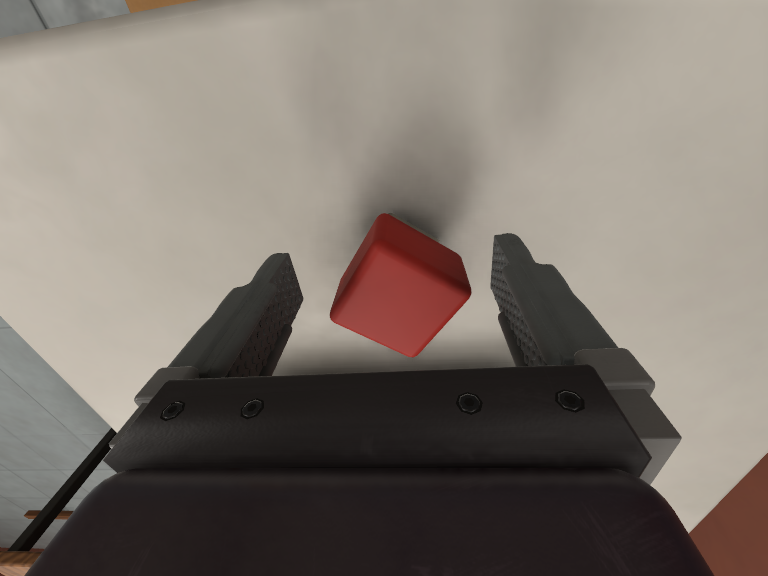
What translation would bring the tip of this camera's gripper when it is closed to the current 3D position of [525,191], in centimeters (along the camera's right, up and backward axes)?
(8.2, 4.9, -3.7)

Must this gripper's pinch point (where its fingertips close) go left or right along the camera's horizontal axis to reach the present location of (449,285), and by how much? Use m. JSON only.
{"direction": "right", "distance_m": 0.028}

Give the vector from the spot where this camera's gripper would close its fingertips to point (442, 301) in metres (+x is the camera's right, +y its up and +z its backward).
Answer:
(0.025, -0.016, -0.001)

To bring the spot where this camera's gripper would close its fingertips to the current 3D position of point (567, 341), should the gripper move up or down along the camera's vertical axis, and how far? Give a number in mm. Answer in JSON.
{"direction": "down", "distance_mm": 23}

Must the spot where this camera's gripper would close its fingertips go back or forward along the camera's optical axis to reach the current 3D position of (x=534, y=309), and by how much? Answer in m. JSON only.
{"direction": "back", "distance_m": 0.059}

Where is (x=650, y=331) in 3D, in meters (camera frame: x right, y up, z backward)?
(0.205, -0.034, -0.242)

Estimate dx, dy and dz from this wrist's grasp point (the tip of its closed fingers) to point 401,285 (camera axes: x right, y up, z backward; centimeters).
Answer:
(0.5, -0.8, 0.3)

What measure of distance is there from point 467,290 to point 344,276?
0.070 m

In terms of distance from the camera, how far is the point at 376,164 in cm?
18.6

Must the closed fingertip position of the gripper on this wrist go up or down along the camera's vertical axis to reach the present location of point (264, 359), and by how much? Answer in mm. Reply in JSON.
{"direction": "down", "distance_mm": 37}

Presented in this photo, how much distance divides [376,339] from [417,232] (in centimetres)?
6.2

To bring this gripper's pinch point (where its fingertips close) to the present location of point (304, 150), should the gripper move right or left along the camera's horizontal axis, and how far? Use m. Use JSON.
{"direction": "left", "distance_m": 0.050}

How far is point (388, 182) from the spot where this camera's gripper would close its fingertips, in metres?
0.067

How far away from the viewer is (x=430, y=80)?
162 mm

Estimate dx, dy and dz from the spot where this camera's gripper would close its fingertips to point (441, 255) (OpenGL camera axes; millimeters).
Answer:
(27, 8, -11)

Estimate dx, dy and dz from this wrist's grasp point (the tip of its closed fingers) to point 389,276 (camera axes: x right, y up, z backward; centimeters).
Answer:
(-0.1, -0.4, 0.6)

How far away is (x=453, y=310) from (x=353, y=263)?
0.191ft

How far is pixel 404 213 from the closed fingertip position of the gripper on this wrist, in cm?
6.3

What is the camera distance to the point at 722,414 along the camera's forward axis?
290 millimetres

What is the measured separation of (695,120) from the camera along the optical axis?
0.165m
